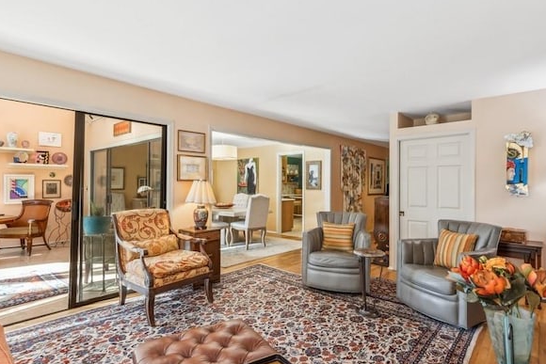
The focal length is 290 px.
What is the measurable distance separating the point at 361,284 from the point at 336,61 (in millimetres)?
2272

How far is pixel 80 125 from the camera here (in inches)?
121

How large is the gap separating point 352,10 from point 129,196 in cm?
310

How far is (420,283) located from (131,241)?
113 inches

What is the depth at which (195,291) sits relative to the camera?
3.37 meters

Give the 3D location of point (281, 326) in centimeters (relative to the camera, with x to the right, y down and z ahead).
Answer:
(7, 125, 251)

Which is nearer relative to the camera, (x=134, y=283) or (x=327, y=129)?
(x=134, y=283)

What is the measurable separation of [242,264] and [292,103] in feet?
8.25

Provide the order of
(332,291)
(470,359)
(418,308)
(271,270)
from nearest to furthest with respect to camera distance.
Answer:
(470,359) < (418,308) < (332,291) < (271,270)

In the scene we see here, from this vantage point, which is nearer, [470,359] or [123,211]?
[470,359]

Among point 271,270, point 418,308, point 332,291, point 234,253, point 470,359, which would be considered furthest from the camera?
point 234,253

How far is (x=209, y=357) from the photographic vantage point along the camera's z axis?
1468mm

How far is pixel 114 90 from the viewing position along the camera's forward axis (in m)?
3.23

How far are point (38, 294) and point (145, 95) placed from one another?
8.23 feet

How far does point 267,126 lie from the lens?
16.1 ft

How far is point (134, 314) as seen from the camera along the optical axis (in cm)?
281

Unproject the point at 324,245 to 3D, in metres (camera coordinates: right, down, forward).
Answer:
(0.65, 0.80, 3.64)

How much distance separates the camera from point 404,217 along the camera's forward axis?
422 cm

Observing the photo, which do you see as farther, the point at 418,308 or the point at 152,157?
the point at 152,157

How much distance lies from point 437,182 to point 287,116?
244cm

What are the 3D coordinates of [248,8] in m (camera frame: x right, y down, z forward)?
(-0.15, -1.10, 1.86)

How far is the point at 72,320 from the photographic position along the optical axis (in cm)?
271

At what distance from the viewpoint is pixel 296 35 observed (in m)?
2.17
